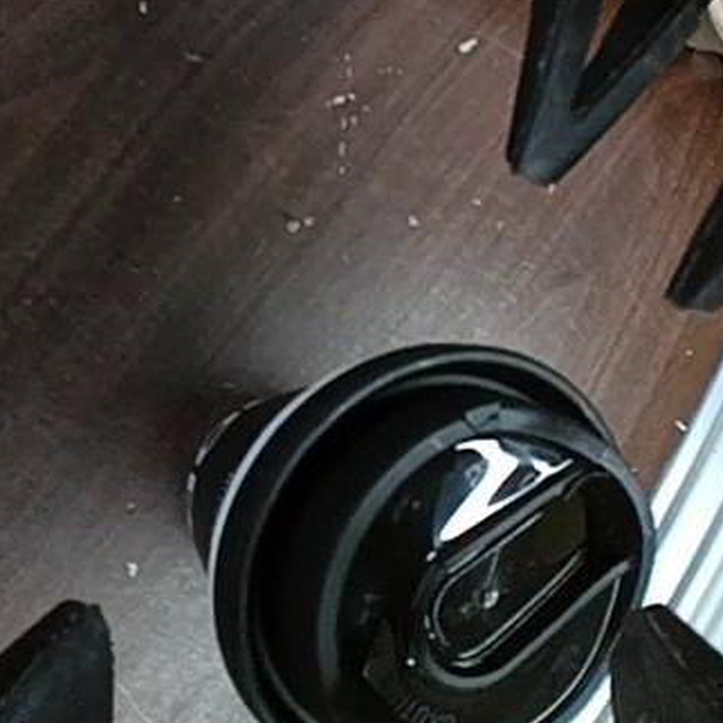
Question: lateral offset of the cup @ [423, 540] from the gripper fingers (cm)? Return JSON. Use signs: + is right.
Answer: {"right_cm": 0.9}

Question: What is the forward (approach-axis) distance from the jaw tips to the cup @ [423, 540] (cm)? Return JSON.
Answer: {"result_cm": 2.4}

